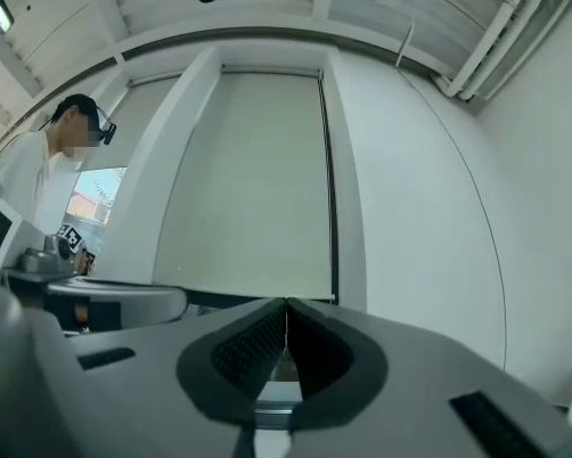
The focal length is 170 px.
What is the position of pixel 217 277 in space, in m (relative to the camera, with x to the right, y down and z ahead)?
(-0.253, 0.181, 0.604)

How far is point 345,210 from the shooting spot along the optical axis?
2.011 ft

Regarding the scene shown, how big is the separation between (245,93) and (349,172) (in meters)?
0.826

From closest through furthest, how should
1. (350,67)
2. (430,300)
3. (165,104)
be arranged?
(430,300) → (165,104) → (350,67)

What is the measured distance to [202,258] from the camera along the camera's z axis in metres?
0.616

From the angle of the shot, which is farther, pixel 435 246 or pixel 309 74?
pixel 309 74

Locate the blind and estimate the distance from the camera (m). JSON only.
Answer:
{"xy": [253, 179], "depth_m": 0.712}

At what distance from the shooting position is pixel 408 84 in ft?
2.590

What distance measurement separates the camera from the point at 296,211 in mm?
693

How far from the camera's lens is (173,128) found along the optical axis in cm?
60.0

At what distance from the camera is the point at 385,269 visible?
44.7cm

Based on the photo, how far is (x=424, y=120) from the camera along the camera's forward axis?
678mm

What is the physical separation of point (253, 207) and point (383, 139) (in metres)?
0.602

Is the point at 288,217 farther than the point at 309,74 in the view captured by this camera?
No

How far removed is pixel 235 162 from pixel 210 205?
0.229 m

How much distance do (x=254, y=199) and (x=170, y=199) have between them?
376mm

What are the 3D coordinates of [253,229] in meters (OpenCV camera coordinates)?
(-0.125, 0.003, 0.659)

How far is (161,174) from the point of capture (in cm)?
58.8
